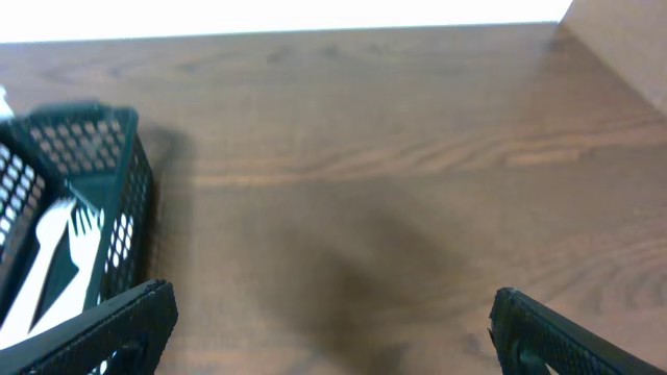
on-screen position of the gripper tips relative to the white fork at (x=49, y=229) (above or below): below
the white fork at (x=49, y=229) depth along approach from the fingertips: 20.4 centimetres
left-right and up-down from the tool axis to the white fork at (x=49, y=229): 27.4 centimetres left, 10.2 centimetres down
